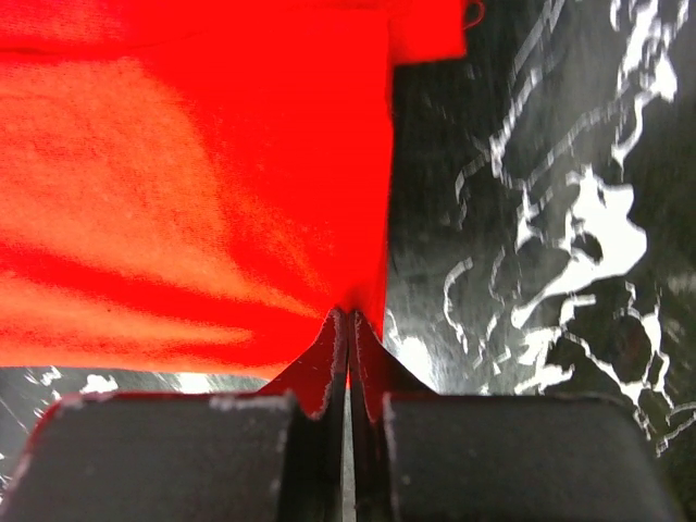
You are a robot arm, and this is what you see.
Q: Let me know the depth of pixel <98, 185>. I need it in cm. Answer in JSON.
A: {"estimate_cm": 13.4}
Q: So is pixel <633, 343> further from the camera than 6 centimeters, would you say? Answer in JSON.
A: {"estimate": true}
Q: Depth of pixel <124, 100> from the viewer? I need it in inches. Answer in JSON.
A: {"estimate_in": 4.7}
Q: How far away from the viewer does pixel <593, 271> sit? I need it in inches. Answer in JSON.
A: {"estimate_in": 5.4}
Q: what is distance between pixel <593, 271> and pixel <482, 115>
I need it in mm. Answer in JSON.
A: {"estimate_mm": 65}
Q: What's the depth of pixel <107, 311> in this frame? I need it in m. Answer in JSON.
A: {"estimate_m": 0.155}
